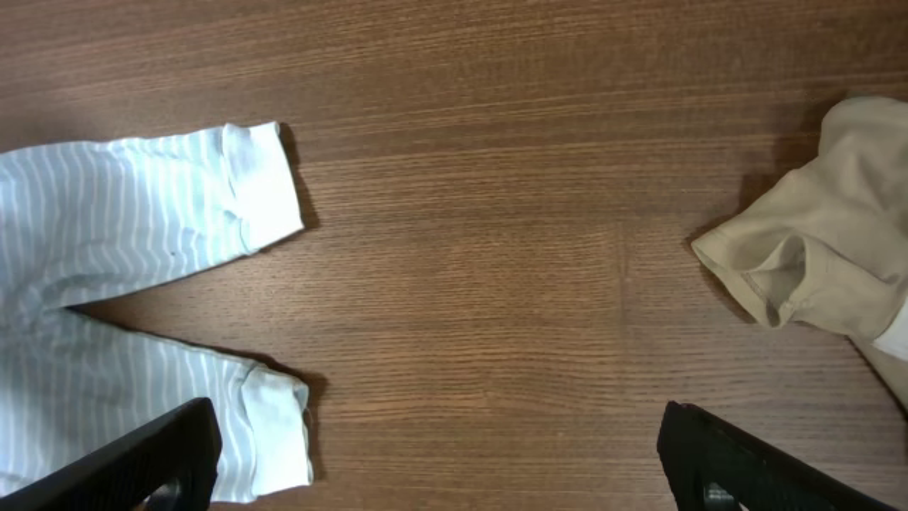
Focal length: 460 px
Q1. Relative to the white cuff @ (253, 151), is the gripper on the right or the left in this photo?
A1. right

Q2. Is the straight-line distance between the gripper's fingertips and the garment @ (131, 212) at most 0.2 m? True or false?
A2. false

